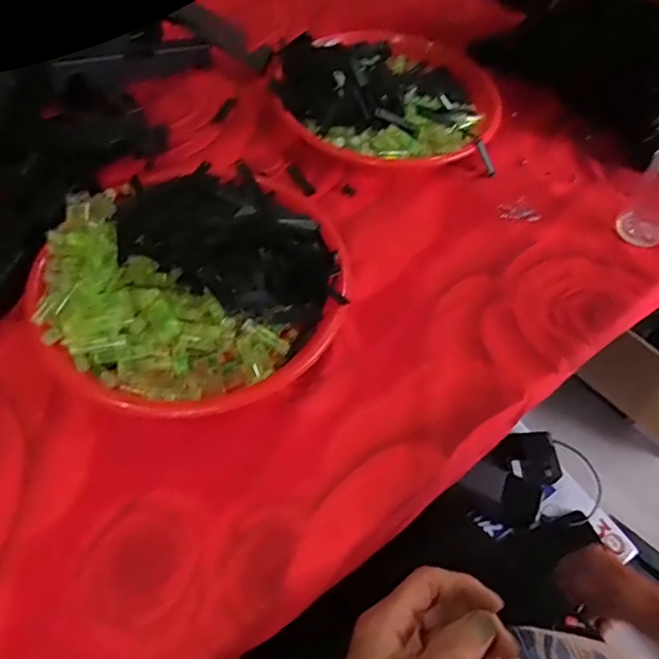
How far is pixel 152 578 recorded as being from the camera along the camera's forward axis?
337mm

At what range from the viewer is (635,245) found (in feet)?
1.703

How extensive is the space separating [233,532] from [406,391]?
0.165 meters

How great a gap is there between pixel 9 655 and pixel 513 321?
1.410 feet

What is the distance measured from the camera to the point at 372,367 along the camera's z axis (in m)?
0.430

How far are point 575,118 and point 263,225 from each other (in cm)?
43.2

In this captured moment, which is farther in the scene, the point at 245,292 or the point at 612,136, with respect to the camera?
the point at 612,136

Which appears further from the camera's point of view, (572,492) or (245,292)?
(572,492)

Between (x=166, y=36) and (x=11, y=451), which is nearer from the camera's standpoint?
(x=11, y=451)

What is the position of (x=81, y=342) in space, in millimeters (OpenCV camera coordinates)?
(-186, 9, 401)

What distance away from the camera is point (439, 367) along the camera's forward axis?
1.423 feet

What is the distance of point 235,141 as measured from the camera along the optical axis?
581 millimetres

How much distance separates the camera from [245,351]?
1.385ft

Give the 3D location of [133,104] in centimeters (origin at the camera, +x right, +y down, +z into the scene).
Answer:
(-21.2, -24.3, 57.8)

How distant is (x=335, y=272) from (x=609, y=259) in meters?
0.271

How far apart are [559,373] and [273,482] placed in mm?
248

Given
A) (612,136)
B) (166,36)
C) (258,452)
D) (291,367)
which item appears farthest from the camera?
(166,36)

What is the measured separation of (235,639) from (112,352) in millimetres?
216

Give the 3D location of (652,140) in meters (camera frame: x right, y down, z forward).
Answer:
(0.340, -0.199, 0.563)

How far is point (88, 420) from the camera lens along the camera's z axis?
389 millimetres

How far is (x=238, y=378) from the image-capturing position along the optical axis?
1.356ft

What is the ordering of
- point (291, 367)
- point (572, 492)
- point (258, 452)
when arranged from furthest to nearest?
point (572, 492) → point (291, 367) → point (258, 452)

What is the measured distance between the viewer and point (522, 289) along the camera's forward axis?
0.487m
